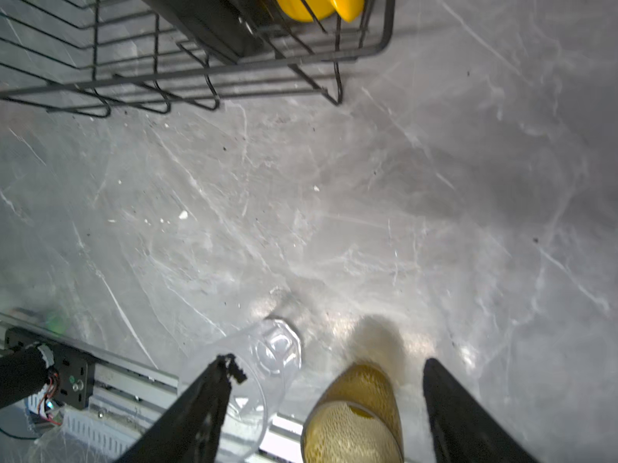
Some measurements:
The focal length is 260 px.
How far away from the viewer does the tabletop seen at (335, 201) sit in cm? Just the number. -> 26.1
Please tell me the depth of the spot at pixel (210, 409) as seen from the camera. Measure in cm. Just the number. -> 8.9
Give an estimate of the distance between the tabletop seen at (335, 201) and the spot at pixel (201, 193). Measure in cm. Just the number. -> 16.8
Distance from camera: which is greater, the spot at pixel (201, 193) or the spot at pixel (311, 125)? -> spot at pixel (201, 193)
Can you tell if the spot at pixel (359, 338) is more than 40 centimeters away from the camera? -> No.
